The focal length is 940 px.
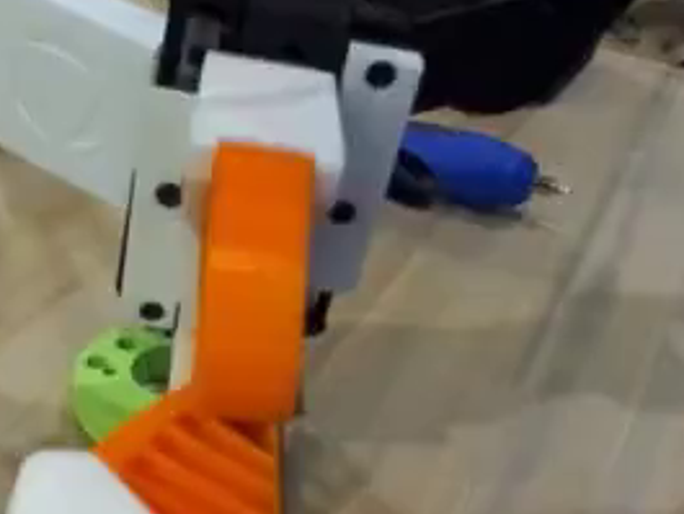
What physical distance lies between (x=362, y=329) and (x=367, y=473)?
0.110 m

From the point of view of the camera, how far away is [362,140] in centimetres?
24.7

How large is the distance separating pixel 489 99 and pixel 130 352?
193 mm

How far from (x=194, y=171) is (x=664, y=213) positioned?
21.14 inches

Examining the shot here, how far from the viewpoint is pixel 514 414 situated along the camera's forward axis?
454 mm

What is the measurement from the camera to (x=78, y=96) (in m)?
0.275

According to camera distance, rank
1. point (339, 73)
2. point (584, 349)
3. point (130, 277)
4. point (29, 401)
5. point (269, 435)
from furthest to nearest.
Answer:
1. point (584, 349)
2. point (29, 401)
3. point (130, 277)
4. point (339, 73)
5. point (269, 435)

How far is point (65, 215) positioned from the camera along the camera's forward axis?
22.02 inches

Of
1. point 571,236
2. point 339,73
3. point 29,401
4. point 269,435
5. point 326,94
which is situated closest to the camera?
point 269,435

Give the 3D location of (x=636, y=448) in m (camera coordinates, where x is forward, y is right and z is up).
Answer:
(0.446, 0.137, -0.090)

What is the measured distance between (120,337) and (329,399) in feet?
0.337

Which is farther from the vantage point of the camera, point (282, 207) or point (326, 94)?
point (326, 94)

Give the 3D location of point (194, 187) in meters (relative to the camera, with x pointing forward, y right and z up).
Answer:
(0.195, -0.031, 0.014)

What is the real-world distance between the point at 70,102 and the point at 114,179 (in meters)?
0.026

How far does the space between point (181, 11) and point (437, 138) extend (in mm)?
394

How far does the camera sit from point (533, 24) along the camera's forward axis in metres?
0.333

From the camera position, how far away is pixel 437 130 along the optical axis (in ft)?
2.073

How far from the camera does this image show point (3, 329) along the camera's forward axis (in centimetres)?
45.6

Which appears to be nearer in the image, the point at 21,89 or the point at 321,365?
the point at 21,89

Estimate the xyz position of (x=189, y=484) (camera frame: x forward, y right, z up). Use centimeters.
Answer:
(15.4, -2.6, -3.8)

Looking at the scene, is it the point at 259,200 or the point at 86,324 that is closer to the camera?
the point at 259,200

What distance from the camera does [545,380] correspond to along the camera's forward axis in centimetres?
48.1

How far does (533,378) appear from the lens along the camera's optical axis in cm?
48.1
